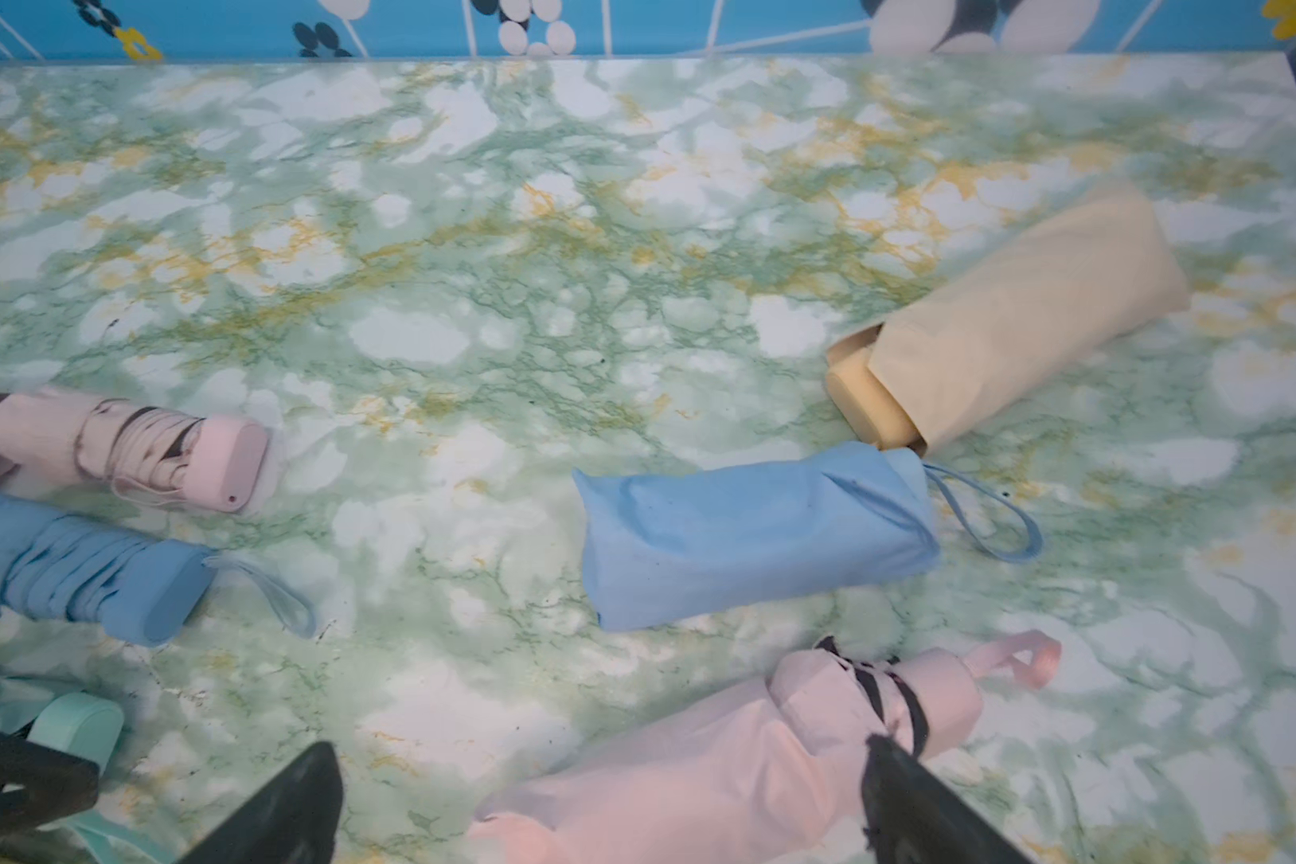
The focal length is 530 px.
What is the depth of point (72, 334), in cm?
37.6
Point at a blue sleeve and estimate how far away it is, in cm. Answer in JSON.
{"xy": [752, 538], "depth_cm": 24.1}
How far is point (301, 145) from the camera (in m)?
0.421
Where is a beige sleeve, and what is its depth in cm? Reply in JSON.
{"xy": [1018, 313], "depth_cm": 27.2}
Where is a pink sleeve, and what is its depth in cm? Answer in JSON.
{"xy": [686, 801], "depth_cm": 20.4}
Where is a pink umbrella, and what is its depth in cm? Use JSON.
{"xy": [122, 448], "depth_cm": 30.2}
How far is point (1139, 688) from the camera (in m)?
0.248
